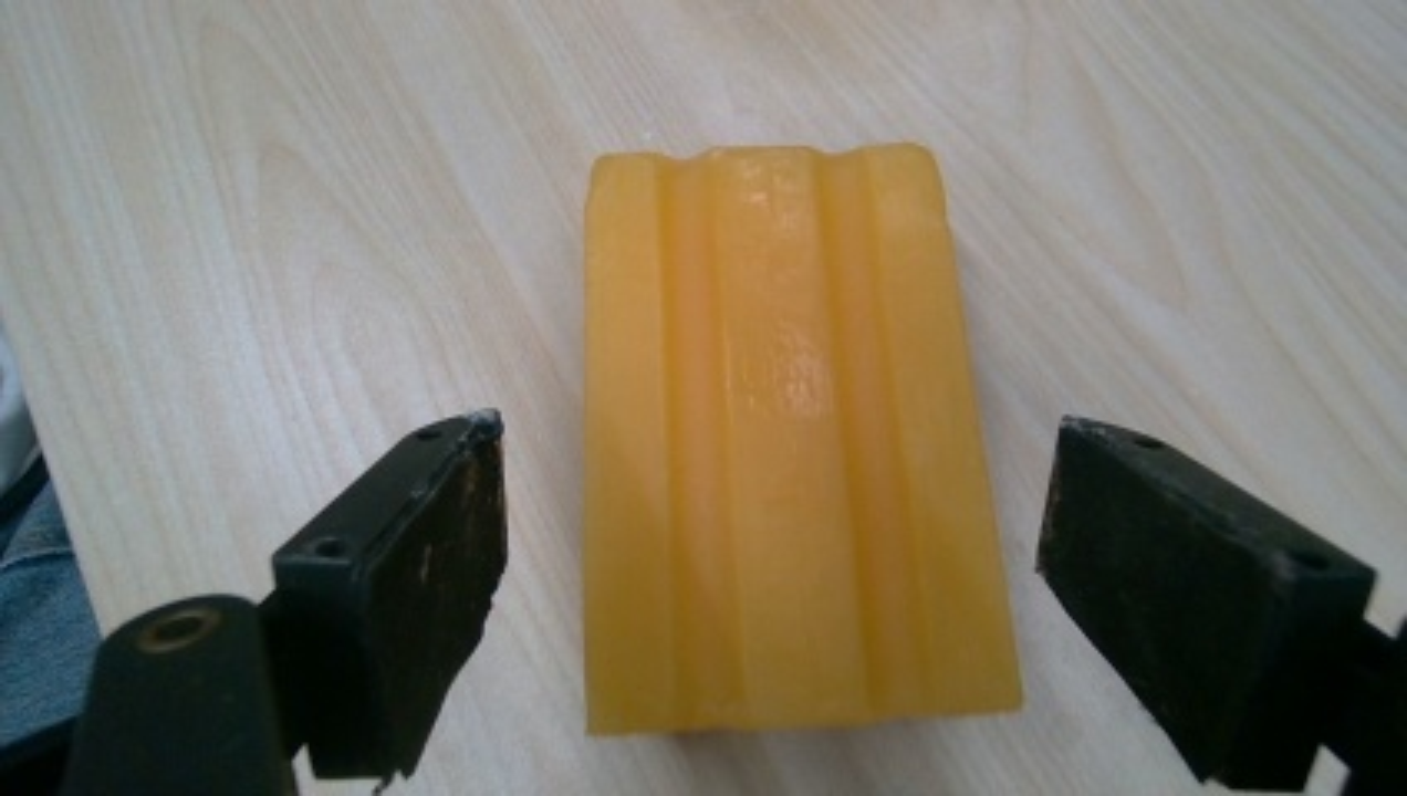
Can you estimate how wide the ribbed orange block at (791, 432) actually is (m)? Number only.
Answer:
0.07
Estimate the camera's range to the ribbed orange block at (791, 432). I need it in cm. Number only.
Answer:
13
